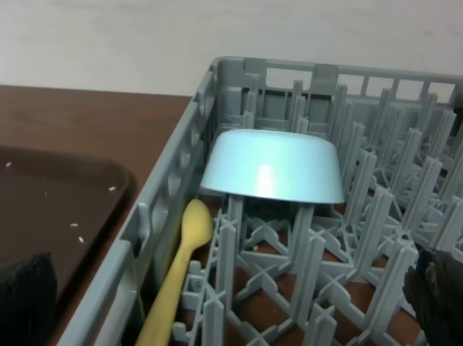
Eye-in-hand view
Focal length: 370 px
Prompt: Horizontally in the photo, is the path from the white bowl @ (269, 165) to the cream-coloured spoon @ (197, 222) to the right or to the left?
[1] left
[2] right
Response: 1

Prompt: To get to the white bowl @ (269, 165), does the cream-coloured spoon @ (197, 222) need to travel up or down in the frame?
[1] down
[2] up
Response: 2

